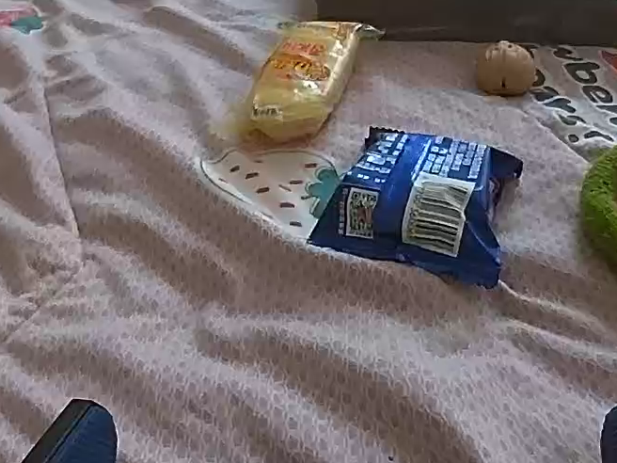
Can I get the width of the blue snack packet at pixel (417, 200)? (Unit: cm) 5.8 cm
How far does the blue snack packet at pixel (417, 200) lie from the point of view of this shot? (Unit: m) 0.210 m
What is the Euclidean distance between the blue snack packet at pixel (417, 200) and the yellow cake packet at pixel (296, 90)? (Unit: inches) 3.3 in
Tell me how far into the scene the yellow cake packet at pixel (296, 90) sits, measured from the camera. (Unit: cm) 25.4 cm
